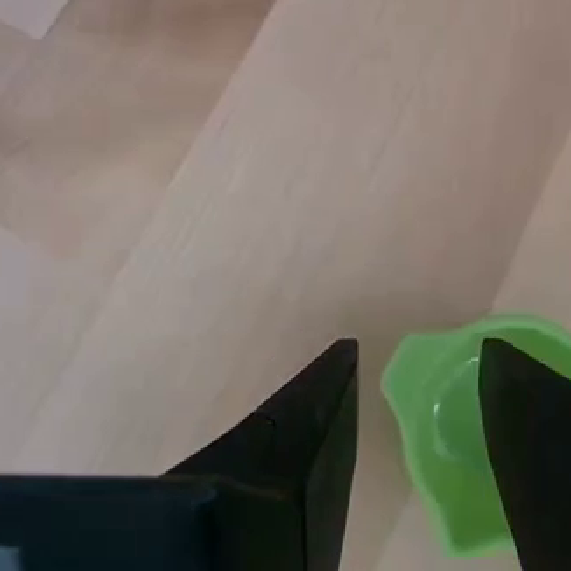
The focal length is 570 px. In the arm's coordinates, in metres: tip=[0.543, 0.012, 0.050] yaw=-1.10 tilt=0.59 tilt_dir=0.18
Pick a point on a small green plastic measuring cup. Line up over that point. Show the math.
Small green plastic measuring cup: at (431, 375)
Going straight down, the gripper lands at: (385, 365)
Error right in the image ≈ 0.011 m
Error up in the image ≈ -0.002 m
Image right, in the arm's axes = (cos(yaw), sin(yaw)) = (cos(-1.10), sin(-1.10)) = (0.454, -0.891)
Image up, in the arm's axes = (-sin(yaw), cos(yaw)) = (0.891, 0.454)
Move = error right · image right + error up · image up = 0.011 · (0.454, -0.891) + (-0.002) · (0.891, 0.454) = (0.003, -0.011) m
New position = tip + move = (0.543, 0.012) + (0.003, -0.011) = (0.546, 0.001) m
Distance to move = √(0.003² + (-0.011)²) = 0.011 m
Already lined up (within 0.02 m)? 0.011 < 0.02, so yes
